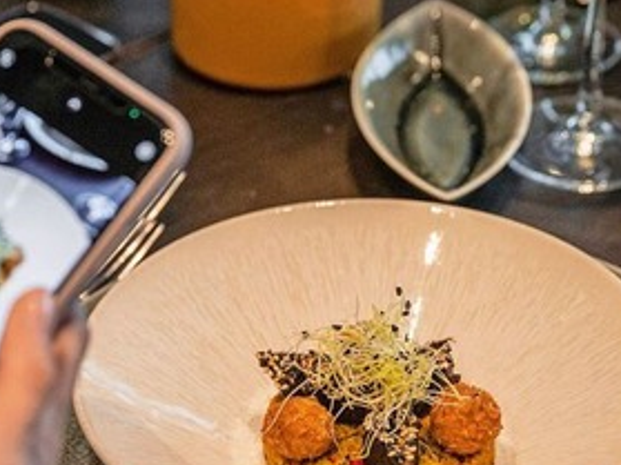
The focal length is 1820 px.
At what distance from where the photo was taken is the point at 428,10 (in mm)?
1160

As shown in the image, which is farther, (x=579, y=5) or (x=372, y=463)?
(x=579, y=5)

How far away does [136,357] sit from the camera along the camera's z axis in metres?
0.87

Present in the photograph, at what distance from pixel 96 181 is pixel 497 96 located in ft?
1.30

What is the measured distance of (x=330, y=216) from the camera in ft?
3.12

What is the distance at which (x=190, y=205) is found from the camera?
1.05 metres

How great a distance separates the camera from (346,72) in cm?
118

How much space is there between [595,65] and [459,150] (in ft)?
0.36

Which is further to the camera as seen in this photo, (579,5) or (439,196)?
(579,5)

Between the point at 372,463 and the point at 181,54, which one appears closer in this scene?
the point at 372,463

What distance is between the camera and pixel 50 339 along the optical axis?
71 cm

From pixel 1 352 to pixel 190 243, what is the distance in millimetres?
242

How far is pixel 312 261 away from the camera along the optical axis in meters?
0.94

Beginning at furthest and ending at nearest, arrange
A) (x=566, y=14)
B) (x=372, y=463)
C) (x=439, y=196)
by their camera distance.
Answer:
(x=566, y=14), (x=439, y=196), (x=372, y=463)

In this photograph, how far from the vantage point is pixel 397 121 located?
1.12 meters

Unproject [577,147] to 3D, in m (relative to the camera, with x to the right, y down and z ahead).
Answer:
(0.16, -0.05, 1.12)

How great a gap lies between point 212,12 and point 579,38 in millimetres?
256

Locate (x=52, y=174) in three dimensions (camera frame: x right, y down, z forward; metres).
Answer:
(-0.11, -0.03, 0.80)

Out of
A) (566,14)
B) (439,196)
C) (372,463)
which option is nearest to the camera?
(372,463)

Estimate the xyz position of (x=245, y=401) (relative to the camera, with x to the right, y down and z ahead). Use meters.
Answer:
(-0.03, 0.08, 0.88)

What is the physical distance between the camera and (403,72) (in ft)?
3.76

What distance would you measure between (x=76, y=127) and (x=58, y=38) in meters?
0.05

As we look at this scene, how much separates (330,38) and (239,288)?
28 cm
